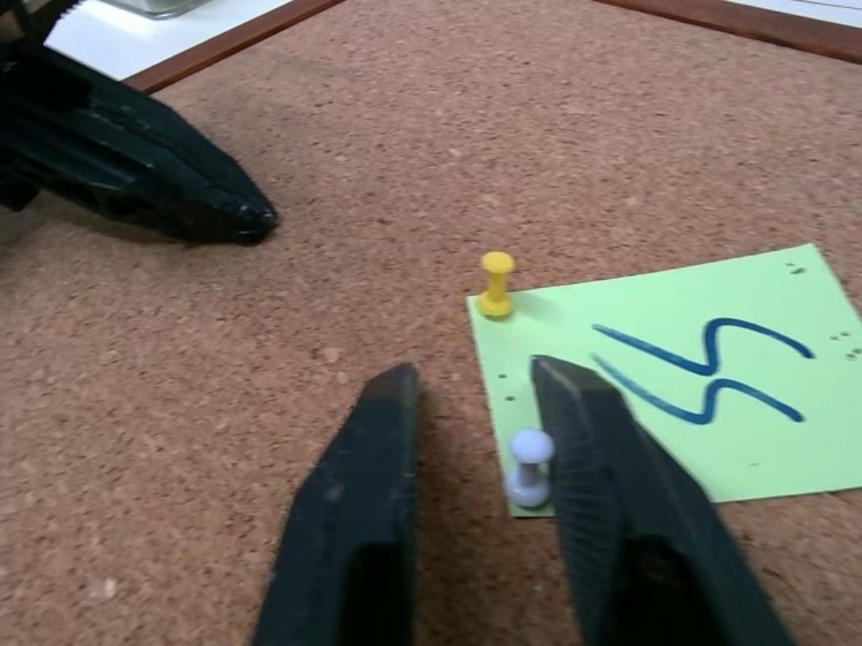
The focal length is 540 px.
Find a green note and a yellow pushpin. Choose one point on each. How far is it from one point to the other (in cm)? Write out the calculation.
Green note: at (672, 392), depth ≈ 10.3 cm
Yellow pushpin: at (497, 284), depth ≈ 11.2 cm
Difference across the image ≈ 3.9 cm
Depth difference = 11.2 - 10.3 = 0.9 cm
Distance = sqrt(difference across the image^2 + depth difference^2) = sqrt(3.9^2 + 0.9^2) = 4.0 cm
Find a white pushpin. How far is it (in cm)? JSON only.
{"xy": [527, 466], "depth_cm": 8.4}
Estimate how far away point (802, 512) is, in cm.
8.7
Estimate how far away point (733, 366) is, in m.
0.105
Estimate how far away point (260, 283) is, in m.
0.135
